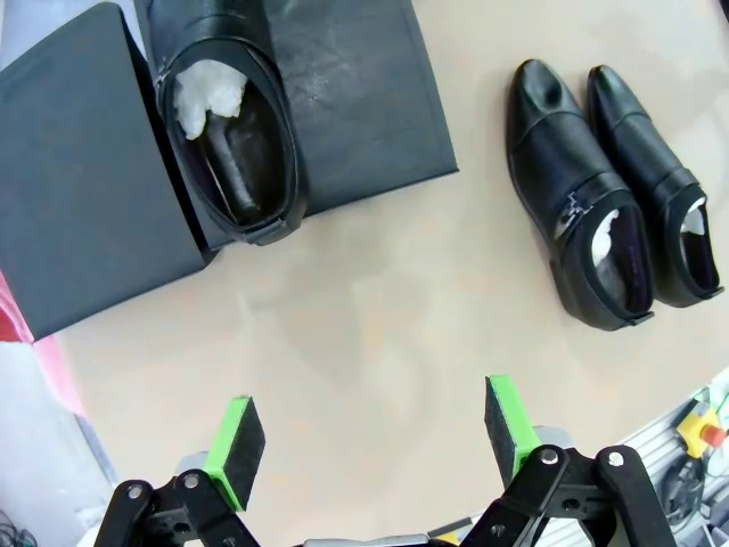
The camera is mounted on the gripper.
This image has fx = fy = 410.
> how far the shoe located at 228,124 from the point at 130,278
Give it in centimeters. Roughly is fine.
16 centimeters.
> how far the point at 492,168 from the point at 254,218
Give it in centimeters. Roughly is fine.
24 centimeters.
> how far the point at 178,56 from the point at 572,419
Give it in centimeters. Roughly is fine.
50 centimeters.
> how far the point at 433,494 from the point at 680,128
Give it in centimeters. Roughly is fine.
54 centimeters.
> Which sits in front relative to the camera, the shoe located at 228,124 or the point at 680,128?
The shoe located at 228,124.
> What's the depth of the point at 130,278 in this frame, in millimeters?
311 millimeters.
